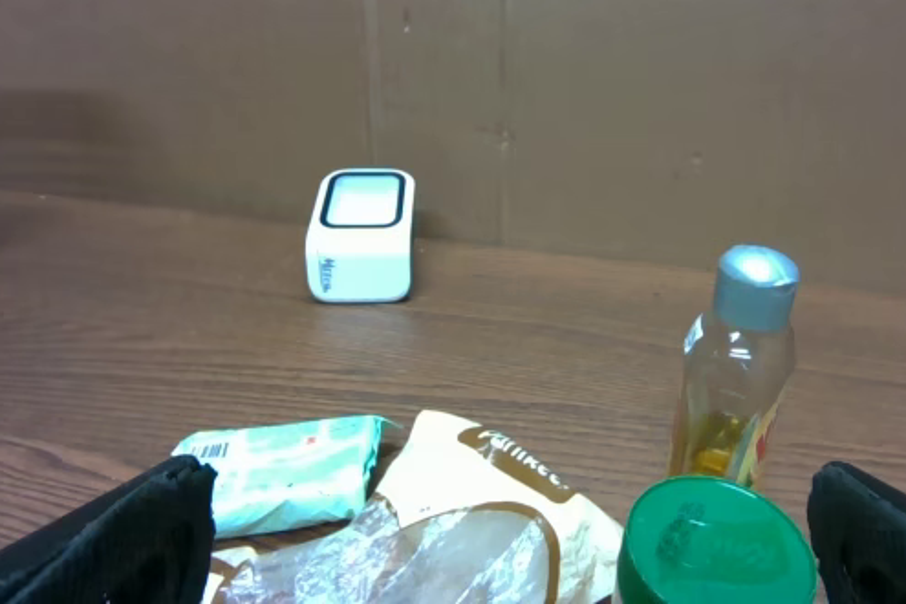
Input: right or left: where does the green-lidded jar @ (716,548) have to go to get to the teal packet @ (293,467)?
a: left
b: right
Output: a: left
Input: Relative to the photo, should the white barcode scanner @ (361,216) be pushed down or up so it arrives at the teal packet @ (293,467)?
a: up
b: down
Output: b: down
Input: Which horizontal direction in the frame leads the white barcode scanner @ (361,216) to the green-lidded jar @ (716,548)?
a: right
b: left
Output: a: right
